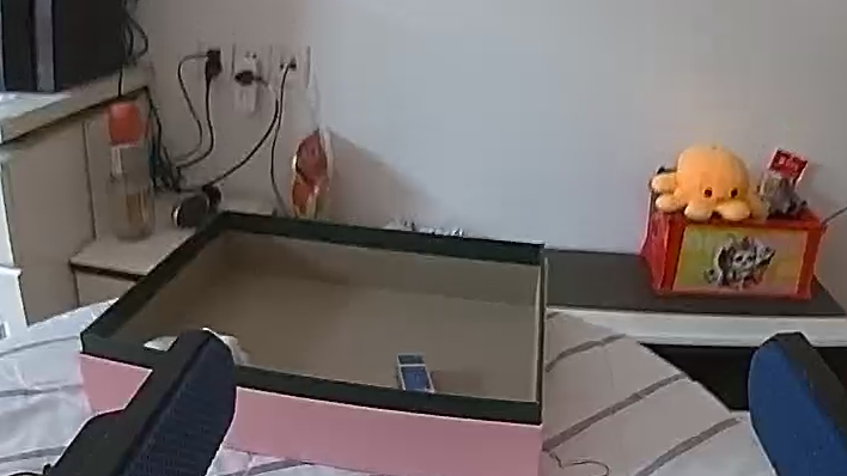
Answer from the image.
Input: Is the yellow plush at (711, 182) broader than 370 mm? Return JSON.
Output: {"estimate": false}
Input: Centring the yellow plush at (711, 182) horizontally in the frame: does it need to travel right or left? Return JSON.
Output: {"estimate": "left"}
